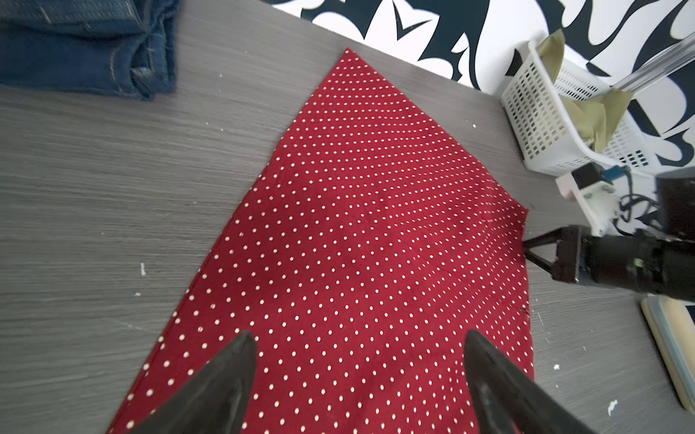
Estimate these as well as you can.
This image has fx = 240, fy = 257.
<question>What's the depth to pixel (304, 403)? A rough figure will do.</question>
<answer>20 centimetres</answer>
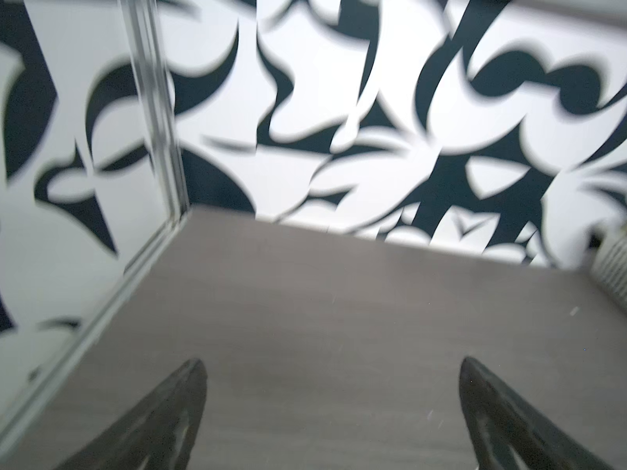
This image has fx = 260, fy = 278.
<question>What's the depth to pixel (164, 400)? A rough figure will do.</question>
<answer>8 centimetres</answer>
